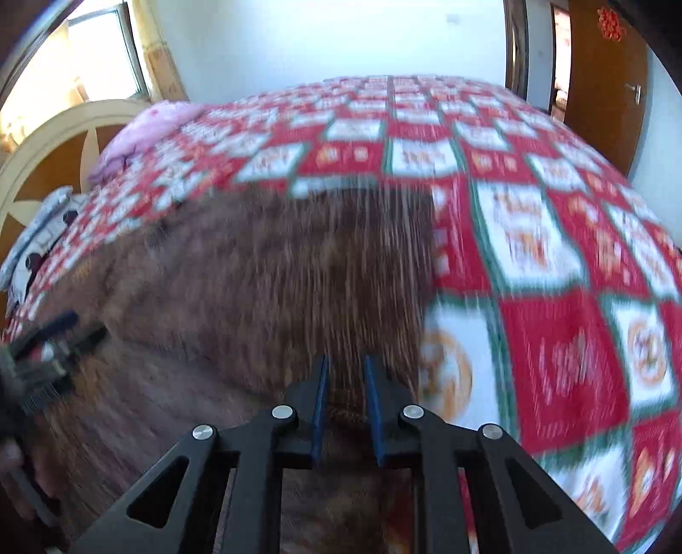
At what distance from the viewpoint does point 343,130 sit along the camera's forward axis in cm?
33.9

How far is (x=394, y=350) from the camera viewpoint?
12.5 cm

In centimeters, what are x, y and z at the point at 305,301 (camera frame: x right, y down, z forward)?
(-2.2, 0.5, 15.1)

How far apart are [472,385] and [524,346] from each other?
0.137 ft

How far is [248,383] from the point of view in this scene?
0.128 metres

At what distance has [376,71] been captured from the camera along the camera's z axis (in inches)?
55.71

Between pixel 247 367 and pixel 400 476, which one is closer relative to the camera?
pixel 400 476

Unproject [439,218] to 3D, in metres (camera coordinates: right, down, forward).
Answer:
(0.076, -0.059, 0.195)

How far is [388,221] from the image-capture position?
6.94 inches

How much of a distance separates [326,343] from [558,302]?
0.501 feet

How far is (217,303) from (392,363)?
0.120 meters

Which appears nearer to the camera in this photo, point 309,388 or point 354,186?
point 309,388

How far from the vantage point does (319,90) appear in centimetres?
69.9

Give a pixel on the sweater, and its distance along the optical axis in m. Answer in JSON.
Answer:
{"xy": [256, 273], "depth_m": 0.171}

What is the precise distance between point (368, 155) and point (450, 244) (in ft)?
0.564

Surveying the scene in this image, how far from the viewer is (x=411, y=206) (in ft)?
0.596

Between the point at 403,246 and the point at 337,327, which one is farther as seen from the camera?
the point at 403,246

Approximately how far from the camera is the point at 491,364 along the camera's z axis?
0.121 metres
